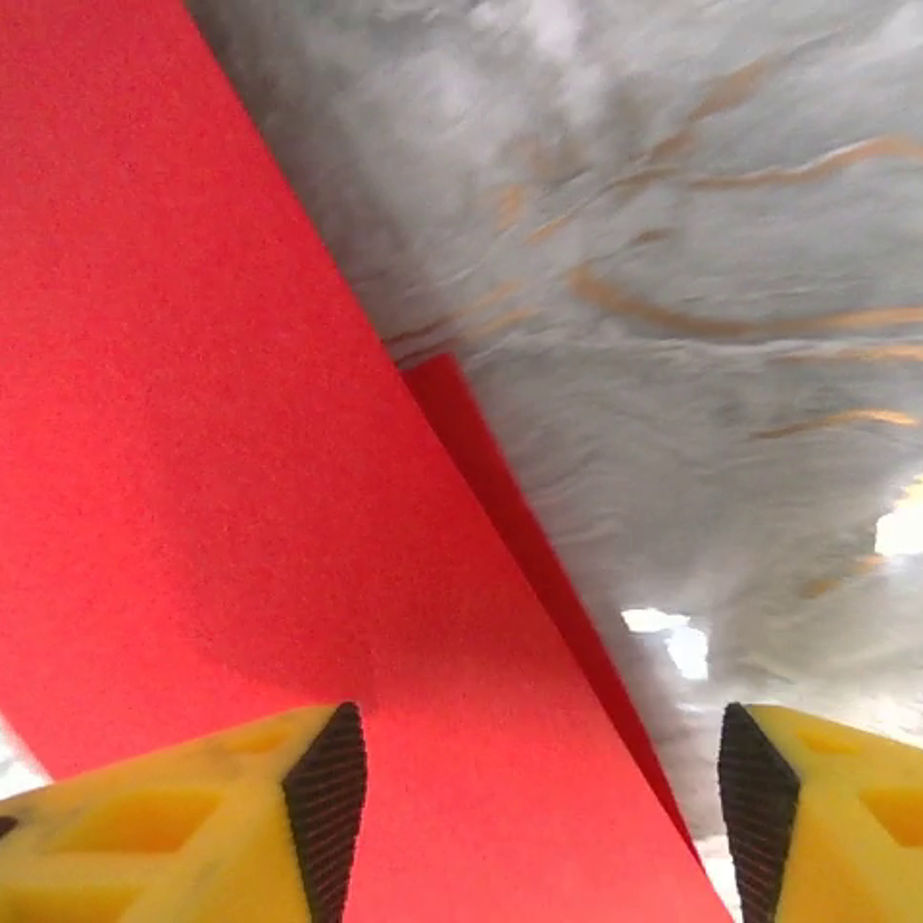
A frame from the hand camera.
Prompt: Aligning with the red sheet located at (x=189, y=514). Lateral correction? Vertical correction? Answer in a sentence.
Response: The move is 47 millimeters to the left and 22 millimeters up.

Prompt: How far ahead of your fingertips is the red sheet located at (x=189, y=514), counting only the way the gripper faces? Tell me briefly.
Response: Estimated 19 millimeters.

